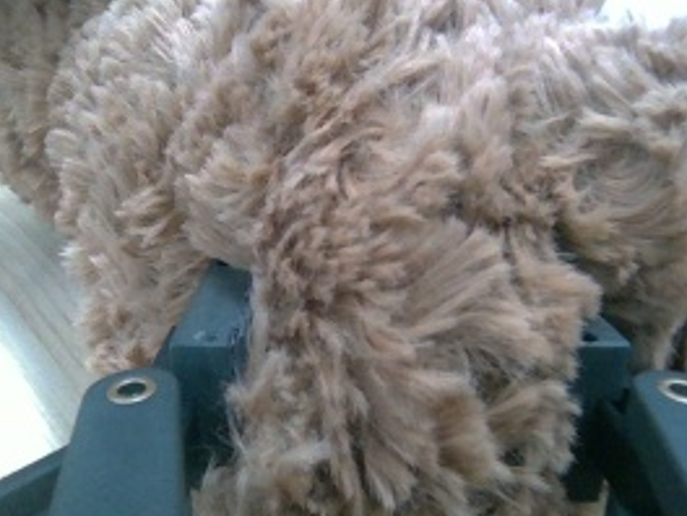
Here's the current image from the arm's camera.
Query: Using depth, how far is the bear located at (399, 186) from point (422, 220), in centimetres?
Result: 0.6
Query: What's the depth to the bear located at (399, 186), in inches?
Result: 3.0
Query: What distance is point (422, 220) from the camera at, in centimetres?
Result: 7.4
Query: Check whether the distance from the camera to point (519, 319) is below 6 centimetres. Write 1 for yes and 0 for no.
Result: 0
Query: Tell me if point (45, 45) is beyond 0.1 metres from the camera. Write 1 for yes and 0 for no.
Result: 1
